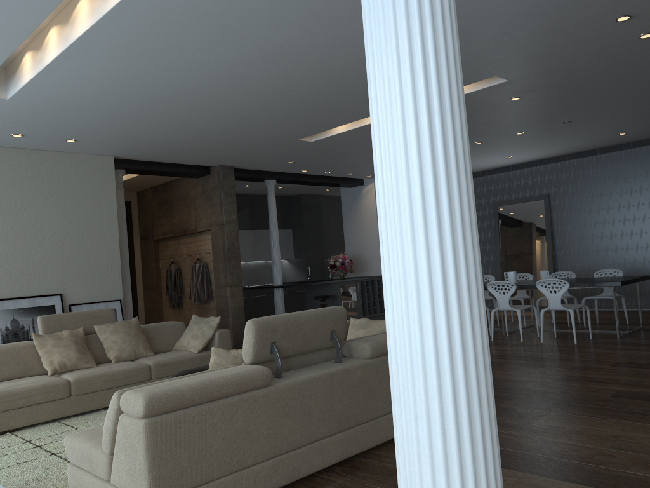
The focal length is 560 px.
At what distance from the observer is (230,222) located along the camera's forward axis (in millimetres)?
9217

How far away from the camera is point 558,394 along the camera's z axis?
467cm

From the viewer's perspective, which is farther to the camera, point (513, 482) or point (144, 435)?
point (513, 482)

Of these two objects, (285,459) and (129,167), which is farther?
(129,167)

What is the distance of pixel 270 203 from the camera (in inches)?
411

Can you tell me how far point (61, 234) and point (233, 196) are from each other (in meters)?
2.83

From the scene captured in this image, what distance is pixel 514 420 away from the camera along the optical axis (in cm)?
404

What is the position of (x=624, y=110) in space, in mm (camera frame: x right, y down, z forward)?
(4068, -1808, 7651)

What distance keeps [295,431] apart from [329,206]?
1119 cm

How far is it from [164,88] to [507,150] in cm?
661

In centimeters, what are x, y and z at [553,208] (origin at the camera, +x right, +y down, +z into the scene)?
(448, -69, 1105)

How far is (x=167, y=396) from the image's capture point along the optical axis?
261 centimetres

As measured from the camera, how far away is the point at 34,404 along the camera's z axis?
193 inches

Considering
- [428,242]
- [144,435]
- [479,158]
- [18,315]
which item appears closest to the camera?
[428,242]

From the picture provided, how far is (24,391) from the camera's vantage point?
4.86 metres

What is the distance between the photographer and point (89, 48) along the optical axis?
4.26 meters

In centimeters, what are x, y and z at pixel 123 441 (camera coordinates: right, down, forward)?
(-95, 94, 266)

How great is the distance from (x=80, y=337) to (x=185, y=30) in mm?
3369

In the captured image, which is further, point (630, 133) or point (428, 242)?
point (630, 133)

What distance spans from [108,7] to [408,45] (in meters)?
3.41

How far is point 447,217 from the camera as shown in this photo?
92cm

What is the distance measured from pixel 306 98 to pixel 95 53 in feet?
7.33

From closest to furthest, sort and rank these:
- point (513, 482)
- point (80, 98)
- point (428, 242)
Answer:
point (428, 242) < point (513, 482) < point (80, 98)
